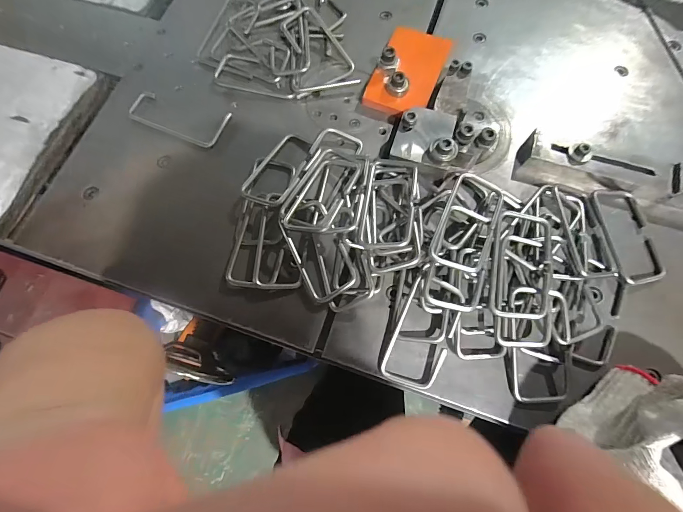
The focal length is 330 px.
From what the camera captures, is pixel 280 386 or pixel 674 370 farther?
pixel 280 386

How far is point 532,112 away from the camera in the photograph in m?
0.411

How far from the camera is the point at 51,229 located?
14.41 inches

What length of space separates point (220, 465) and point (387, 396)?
0.768 m

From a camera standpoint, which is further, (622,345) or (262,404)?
(262,404)

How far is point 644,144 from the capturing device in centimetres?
38.2

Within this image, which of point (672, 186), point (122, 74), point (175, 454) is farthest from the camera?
point (175, 454)

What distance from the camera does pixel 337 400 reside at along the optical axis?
0.583 m

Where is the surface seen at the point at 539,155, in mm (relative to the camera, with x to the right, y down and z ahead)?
(218, -110, 367)

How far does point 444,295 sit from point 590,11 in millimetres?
468

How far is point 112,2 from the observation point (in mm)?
471

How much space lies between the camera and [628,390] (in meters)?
0.282

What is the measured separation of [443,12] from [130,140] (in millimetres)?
439

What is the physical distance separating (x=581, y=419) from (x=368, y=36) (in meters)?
0.500

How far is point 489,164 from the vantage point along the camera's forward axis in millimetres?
387

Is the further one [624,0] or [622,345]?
[624,0]

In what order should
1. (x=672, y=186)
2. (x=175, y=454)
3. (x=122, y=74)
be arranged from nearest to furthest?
1. (x=672, y=186)
2. (x=122, y=74)
3. (x=175, y=454)

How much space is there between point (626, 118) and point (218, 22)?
20.76 inches

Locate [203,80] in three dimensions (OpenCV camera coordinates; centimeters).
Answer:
(-17.5, -22.2, 42.2)

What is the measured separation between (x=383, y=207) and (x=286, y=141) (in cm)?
14.0

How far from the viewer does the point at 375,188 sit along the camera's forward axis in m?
0.367

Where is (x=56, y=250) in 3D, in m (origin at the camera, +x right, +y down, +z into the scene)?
(-0.307, -0.006, 0.359)

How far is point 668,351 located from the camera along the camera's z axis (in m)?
0.326
